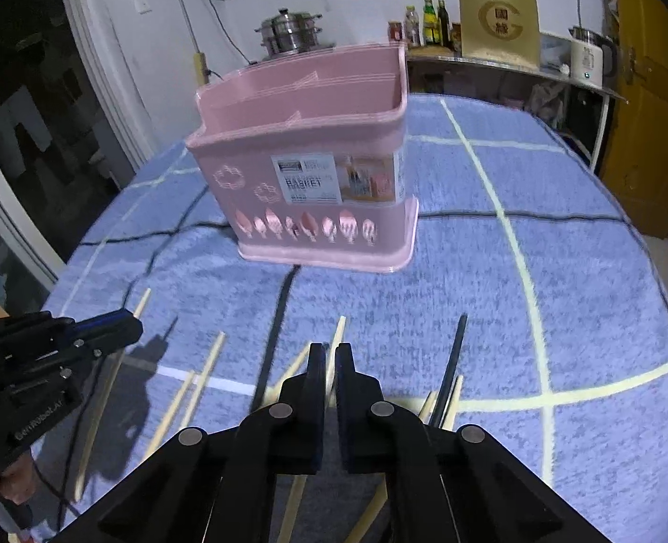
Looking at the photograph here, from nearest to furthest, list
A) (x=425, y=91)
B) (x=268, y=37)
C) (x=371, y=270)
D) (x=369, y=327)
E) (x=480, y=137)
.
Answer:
(x=369, y=327)
(x=371, y=270)
(x=480, y=137)
(x=268, y=37)
(x=425, y=91)

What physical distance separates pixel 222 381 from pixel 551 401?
0.653 ft

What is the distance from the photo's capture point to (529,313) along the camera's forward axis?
0.506 feet

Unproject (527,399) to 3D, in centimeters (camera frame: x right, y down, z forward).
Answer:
(10.7, 6.9, 12.2)

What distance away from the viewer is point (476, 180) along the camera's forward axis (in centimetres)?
25.3

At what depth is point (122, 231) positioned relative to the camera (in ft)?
1.087

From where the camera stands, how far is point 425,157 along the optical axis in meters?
0.296

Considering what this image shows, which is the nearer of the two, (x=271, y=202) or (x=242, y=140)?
(x=242, y=140)

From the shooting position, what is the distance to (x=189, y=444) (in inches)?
2.33

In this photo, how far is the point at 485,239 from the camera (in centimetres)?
20.1

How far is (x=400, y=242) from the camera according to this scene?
19.5cm

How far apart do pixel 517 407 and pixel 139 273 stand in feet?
1.097

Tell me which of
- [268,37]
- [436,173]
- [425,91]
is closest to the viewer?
[436,173]

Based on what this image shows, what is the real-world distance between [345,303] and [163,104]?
1223 mm

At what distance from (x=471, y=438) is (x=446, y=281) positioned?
13.3 cm

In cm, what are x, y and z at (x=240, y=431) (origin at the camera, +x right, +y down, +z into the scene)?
(-2.5, 4.3, 6.7)

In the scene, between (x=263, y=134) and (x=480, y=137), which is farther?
(x=480, y=137)

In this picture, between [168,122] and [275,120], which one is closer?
[275,120]

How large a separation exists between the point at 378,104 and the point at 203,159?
119 mm

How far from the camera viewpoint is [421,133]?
13.31 inches

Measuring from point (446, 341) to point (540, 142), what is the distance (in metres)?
0.340

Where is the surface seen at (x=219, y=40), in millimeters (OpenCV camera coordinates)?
(-568, -1181, 1040)

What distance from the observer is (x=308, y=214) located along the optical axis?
188 millimetres
